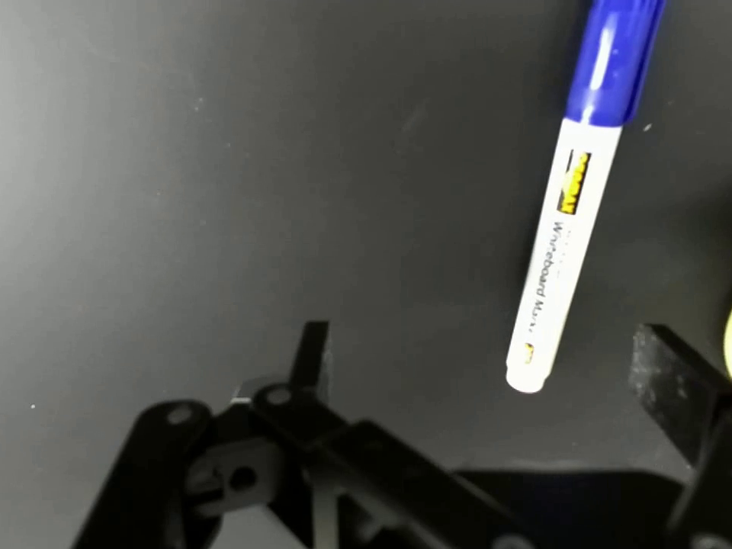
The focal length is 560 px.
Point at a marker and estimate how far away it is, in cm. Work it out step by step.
Location: (566, 220)
Edges: (546, 184), (602, 198)
Size in the image = √((602 - 546)² + (198 - 184)²) = 58 px
Real size ≈ 1.6 cm
Depth = focal length · real size / size in the image = 560 · 1.6 / 58 = 15.4 cm
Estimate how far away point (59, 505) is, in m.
0.244
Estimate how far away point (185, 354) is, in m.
0.206
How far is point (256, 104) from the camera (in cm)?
16.2
